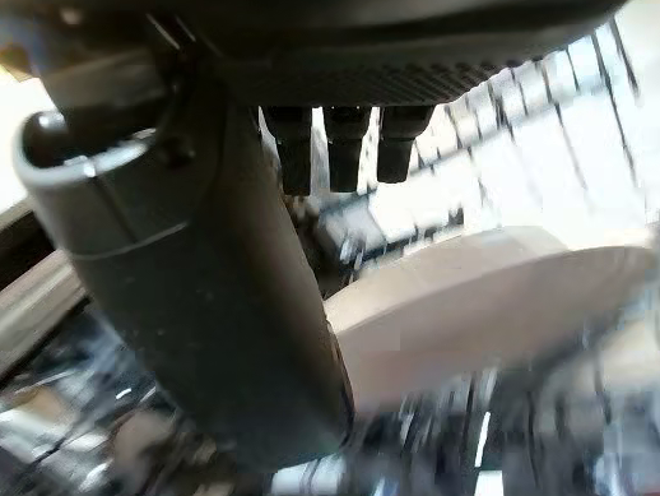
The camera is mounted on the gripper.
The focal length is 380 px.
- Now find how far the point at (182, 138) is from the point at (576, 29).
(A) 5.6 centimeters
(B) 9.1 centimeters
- A
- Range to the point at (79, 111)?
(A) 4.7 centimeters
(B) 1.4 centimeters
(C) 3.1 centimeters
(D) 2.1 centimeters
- A
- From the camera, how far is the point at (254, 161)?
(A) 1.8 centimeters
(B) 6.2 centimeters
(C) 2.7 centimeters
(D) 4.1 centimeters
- B
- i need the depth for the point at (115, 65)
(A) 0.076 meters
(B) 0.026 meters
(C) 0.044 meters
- C
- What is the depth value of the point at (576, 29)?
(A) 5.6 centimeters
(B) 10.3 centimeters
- A
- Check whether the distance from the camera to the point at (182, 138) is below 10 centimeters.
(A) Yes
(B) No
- A
